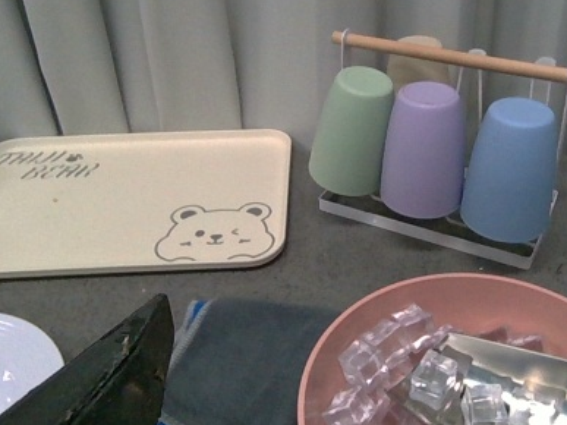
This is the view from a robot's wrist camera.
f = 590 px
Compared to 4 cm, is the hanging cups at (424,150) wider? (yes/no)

Yes

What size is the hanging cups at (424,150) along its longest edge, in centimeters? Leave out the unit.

12.3

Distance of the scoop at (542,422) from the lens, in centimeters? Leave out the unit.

31.0

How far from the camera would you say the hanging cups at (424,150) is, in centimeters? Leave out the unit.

49.9

